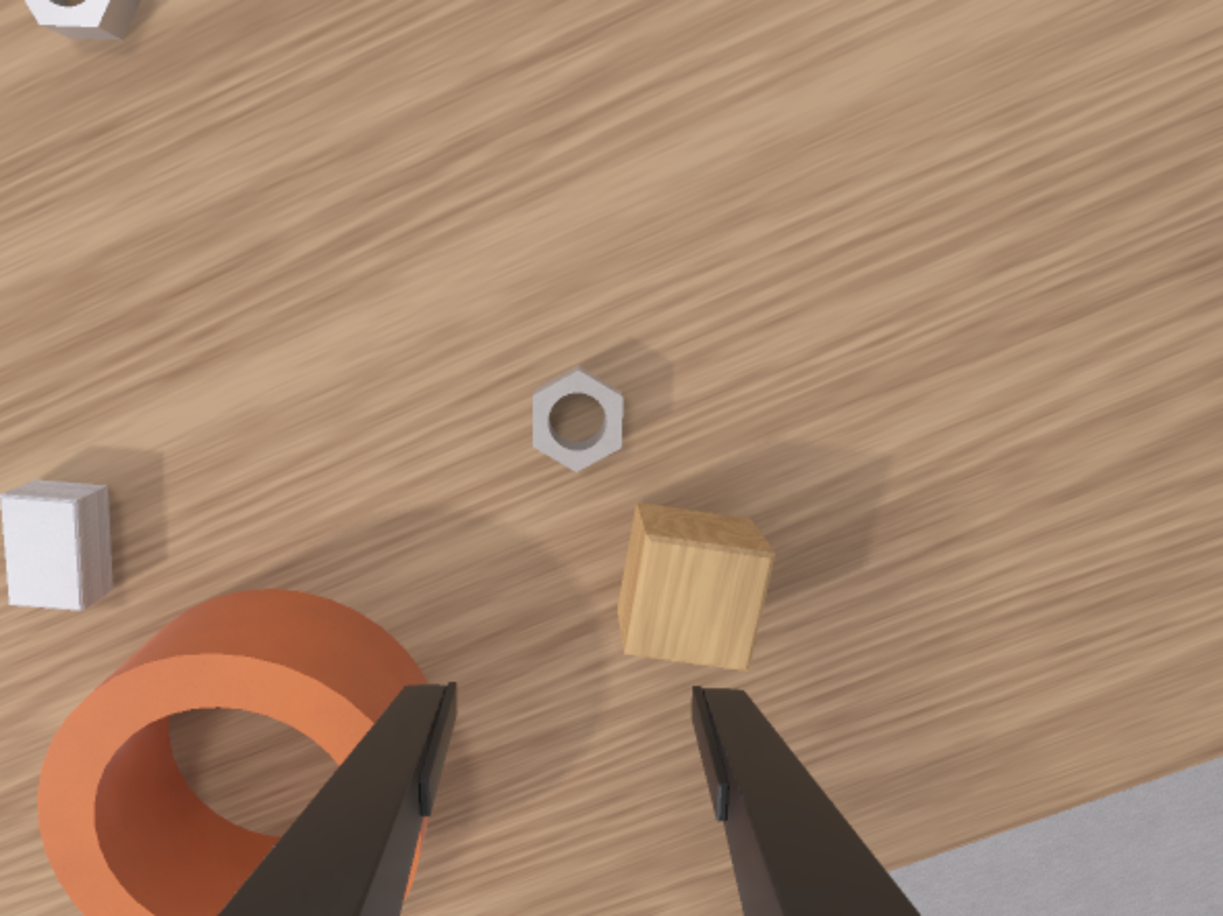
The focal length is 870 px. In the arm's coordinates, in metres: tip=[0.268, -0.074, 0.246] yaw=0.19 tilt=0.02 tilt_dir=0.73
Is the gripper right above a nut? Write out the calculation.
Nut: at (587, 446)
Spot straight below the gripper: (566, 430)
Error right in the image: about 0.006 m
Error up in the image: about -0.003 m
Image right, in the arm's axes = (cos(yaw), sin(yaw)) = (cos(0.19), sin(0.19)) = (0.982, 0.189)
Image up, in the arm's axes = (-sin(yaw), cos(yaw)) = (-0.189, 0.982)
Move = error right * image right + error up * image up = 0.006 * (0.982, 0.189) + (-0.003) * (-0.189, 0.982) = (0.006, -0.002) m
Goal = tip + move = (0.268, -0.074) + (0.006, -0.002) = (0.274, -0.076) m
Length of the move = sqrt(0.006^2 + (-0.002)^2) = 0.006 m
Lined up (within 0.02 m)? 0.006 < 0.02, so yes
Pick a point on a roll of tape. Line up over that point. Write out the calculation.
Roll of tape: at (139, 794)
Spot straight below the gripper: (566, 430)
Error right in the image: about -0.132 m
Error up in the image: about -0.112 m
Image right, in the arm's axes = (cos(yaw), sin(yaw)) = (cos(0.19), sin(0.19)) = (0.982, 0.189)
Image up, in the arm's axes = (-sin(yaw), cos(yaw)) = (-0.189, 0.982)
Move = error right * image right + error up * image up = -0.132 * (0.982, 0.189) + (-0.112) * (-0.189, 0.982) = (-0.108, -0.135) m
Goal = tip + move = (0.268, -0.074) + (-0.108, -0.135) = (0.160, -0.209) m
Length of the move = sqrt((-0.108)^2 + (-0.135)^2) = 0.173 m
Lined up before the move (within 0.02 m)? 0.173 >= 0.02, so no
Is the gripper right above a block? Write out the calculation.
Block: at (693, 587)
Spot straight below the gripper: (566, 430)
Error right in the image: about 0.035 m
Error up in the image: about -0.037 m
Image right, in the arm's axes = (cos(yaw), sin(yaw)) = (cos(0.19), sin(0.19)) = (0.982, 0.189)
Image up, in the arm's axes = (-sin(yaw), cos(yaw)) = (-0.189, 0.982)
Move = error right * image right + error up * image up = 0.035 * (0.982, 0.189) + (-0.037) * (-0.189, 0.982) = (0.041, -0.030) m
Goal = tip + move = (0.268, -0.074) + (0.041, -0.030) = (0.309, -0.104) m
Length of the move = sqrt(0.041^2 + (-0.030)^2) = 0.051 m
Lined up (within 0.02 m)? 0.051 >= 0.02, so no
